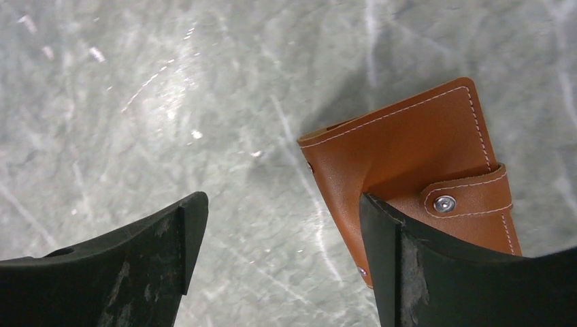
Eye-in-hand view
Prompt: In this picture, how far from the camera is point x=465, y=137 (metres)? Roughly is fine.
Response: 0.13 m

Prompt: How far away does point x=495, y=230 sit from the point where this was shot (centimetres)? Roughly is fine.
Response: 14 cm

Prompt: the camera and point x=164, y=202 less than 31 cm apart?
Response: Yes

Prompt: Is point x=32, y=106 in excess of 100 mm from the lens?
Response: Yes

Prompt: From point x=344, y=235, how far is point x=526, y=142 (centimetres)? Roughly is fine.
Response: 9 cm

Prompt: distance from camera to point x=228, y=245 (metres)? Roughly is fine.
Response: 0.20 m

